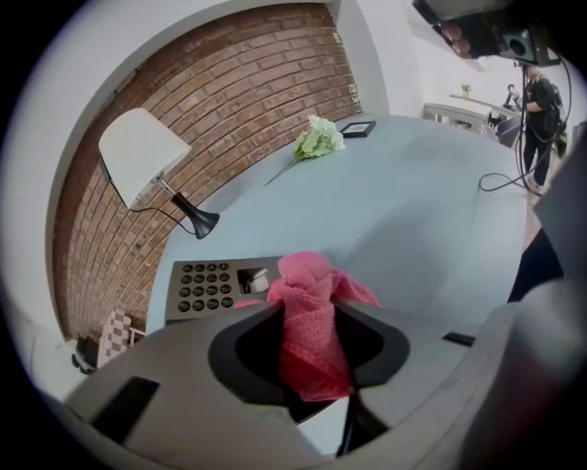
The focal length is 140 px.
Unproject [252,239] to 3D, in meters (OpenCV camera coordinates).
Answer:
(-0.092, 0.015, 0.258)

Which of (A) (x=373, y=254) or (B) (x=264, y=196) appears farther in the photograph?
(B) (x=264, y=196)

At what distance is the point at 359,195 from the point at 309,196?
3.81 inches

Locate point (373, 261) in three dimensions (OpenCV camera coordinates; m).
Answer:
(0.086, 0.035, 0.149)

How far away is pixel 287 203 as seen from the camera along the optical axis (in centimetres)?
28.5

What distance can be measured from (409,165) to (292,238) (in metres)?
0.272

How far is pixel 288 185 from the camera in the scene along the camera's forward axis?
0.330 m

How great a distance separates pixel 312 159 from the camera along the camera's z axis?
0.378 meters

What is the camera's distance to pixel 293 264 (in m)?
0.111

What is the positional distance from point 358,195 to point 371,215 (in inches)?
1.95

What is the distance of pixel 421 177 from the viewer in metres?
0.190

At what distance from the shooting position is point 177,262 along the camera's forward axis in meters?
0.111

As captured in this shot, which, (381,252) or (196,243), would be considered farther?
(196,243)

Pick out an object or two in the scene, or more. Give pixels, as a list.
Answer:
- cloth (307,308)

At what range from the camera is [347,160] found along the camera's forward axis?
30.8 cm

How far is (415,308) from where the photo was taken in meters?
0.101

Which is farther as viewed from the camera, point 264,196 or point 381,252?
point 264,196

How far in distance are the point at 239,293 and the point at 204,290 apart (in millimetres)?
33
